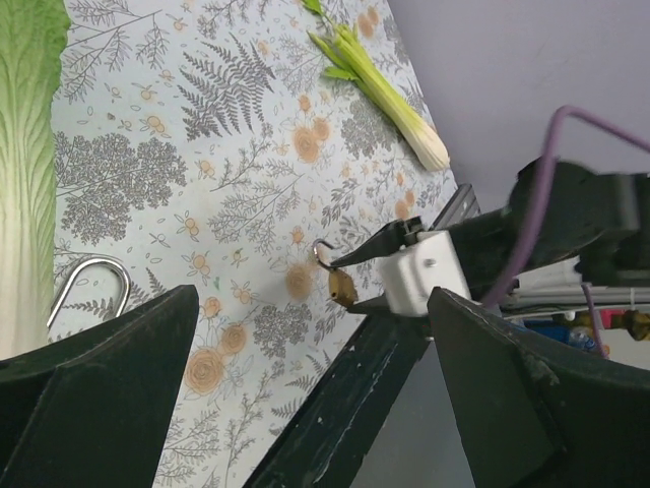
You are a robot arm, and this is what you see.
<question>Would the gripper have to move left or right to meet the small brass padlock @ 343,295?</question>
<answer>Right</answer>
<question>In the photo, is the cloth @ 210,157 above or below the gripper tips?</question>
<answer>Above</answer>
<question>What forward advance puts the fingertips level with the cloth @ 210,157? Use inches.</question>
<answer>9.4 inches</answer>
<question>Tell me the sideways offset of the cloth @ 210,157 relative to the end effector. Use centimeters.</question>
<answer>Left by 10.5 centimeters</answer>
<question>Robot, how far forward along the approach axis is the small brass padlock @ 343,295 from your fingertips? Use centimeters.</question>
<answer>13.9 centimeters</answer>
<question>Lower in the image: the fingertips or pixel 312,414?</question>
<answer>Pixel 312,414</answer>
